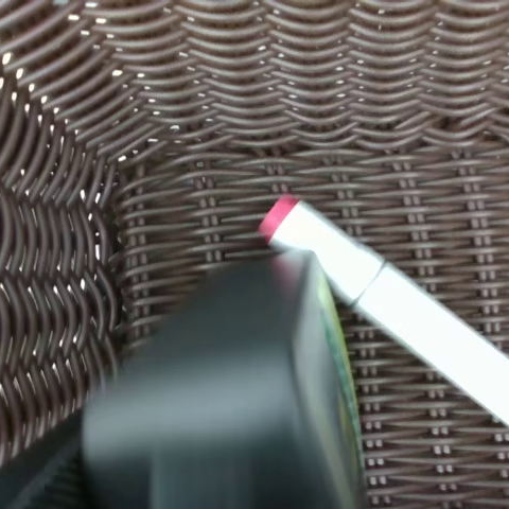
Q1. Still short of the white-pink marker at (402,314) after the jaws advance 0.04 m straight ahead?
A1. Yep

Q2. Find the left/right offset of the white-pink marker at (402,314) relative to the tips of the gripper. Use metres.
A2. Right 0.022 m

